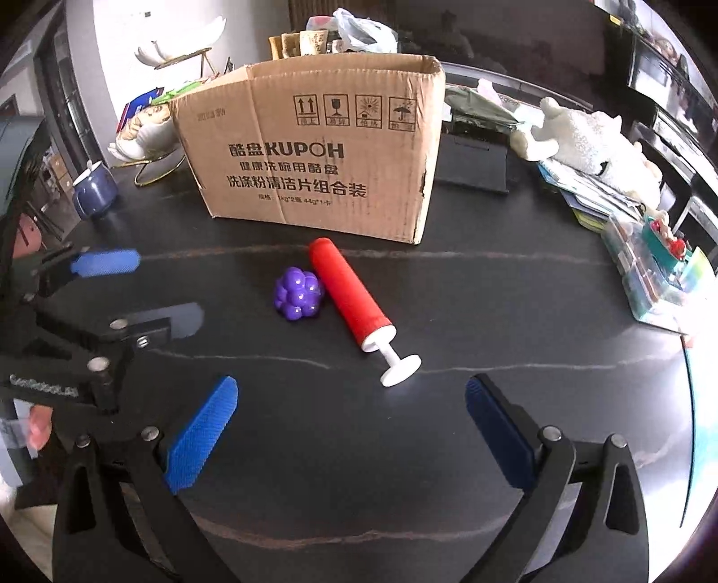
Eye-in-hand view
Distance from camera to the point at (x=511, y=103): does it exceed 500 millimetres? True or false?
False
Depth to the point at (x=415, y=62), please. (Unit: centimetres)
About 21 centimetres
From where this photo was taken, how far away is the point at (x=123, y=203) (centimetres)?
About 36 centimetres
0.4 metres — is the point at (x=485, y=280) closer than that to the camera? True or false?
True
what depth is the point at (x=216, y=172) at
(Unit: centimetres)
About 23 centimetres
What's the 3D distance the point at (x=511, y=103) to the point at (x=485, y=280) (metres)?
About 0.30 metres
